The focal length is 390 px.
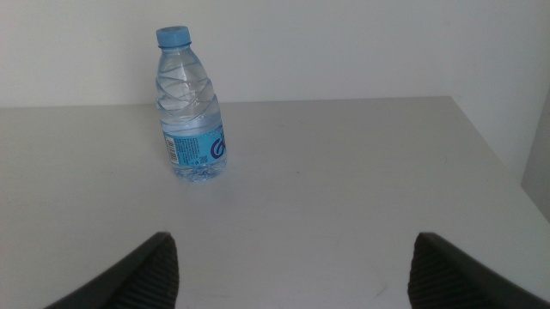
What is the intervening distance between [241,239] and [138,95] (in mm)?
406

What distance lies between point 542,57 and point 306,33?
1.116ft

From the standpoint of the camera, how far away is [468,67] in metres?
0.581

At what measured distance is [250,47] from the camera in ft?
1.985

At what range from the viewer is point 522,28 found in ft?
1.773

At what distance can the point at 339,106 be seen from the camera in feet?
2.053

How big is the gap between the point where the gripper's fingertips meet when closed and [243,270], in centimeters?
21.2

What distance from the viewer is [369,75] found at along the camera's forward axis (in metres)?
0.606

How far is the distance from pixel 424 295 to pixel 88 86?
66.9 cm

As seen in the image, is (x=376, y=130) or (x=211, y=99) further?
(x=376, y=130)

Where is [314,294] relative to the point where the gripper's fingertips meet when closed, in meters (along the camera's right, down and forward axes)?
(0.027, 0.072, 0.173)

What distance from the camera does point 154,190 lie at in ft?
1.443

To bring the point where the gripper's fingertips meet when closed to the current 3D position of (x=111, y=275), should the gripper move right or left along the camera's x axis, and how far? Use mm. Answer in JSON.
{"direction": "left", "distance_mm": 43}

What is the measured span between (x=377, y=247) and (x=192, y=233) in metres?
0.169

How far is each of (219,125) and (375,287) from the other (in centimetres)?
22.7

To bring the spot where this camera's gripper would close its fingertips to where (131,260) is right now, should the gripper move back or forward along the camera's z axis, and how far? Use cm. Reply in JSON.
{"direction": "back", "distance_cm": 2.3}

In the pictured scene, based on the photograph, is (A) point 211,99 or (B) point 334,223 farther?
(A) point 211,99

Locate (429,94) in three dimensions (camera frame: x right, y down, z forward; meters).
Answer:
(0.250, -0.097, 0.611)

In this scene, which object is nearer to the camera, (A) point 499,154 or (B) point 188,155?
(B) point 188,155

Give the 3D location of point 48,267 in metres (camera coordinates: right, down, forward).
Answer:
(-0.192, 0.096, 0.338)

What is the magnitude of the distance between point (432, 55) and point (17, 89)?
685 millimetres

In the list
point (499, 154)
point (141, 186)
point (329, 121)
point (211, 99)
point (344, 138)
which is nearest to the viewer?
point (211, 99)

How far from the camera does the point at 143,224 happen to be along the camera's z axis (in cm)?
38.5

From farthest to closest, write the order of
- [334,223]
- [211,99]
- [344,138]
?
[344,138]
[211,99]
[334,223]

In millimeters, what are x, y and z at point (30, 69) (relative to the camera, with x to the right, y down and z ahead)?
(-398, -146, 650)

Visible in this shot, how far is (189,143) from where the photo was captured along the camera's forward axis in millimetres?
403

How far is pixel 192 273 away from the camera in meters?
0.321
